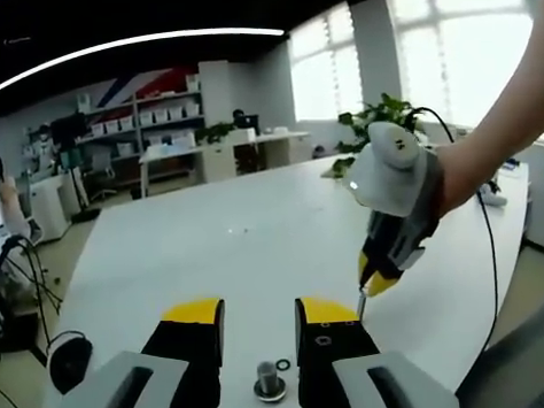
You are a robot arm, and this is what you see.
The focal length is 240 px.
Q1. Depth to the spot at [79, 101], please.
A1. 3.73 m

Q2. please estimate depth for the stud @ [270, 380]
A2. 0.20 m

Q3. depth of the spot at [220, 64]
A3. 4.93 m

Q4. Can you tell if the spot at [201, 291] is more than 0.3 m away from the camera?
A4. yes

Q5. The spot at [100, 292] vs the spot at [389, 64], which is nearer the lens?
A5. the spot at [100, 292]

